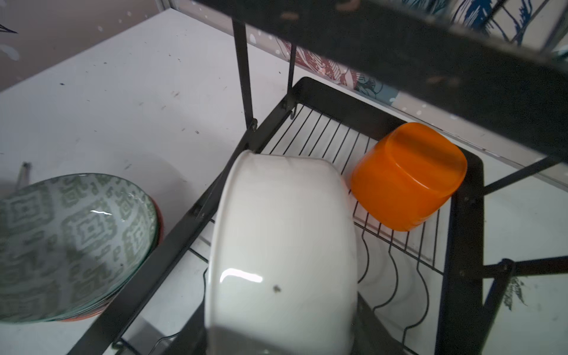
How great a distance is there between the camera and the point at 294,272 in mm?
67

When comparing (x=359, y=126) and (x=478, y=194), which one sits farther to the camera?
(x=359, y=126)

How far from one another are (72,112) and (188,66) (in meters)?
0.210

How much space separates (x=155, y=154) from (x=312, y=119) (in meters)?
0.261

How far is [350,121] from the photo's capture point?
0.335m

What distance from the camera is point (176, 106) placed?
36.1 centimetres

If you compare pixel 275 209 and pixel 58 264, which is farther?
pixel 58 264

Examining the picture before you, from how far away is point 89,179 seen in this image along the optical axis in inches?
7.95

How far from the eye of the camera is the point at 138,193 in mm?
209

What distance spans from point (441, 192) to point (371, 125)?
149 millimetres

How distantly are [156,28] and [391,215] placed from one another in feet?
1.999

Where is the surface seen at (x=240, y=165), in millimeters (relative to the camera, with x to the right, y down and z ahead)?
(-18, -4, 88)

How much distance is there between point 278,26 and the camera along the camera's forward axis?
64 millimetres

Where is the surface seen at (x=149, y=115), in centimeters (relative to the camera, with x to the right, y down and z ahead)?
(-23.1, -9.6, 34.6)

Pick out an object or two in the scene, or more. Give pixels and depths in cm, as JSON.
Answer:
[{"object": "orange bowl", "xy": [408, 178], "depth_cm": 21.4}]

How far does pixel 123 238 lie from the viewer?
21.5 centimetres

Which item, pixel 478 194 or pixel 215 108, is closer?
pixel 478 194

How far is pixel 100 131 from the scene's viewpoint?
12.67 inches
